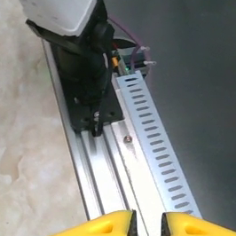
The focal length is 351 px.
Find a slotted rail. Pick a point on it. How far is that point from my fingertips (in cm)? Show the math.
Where the fingertips would meet: at (150, 229), depth ≈ 9.4 cm
Slotted rail: at (152, 143), depth ≈ 46.6 cm
Forward = object depth - fingertip depth = 46.6 - 9.4 = 37.2 cm
Right of the fingertips ≈ 0.5 cm
Down from the fingertips ≈ 2.1 cm
Distance = √(forward² + right² + down²) = √(37.2² + 0.5² + 2.1²) = 37.3 cm
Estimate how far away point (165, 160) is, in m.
0.454
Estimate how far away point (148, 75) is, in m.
0.529
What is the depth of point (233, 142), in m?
0.484
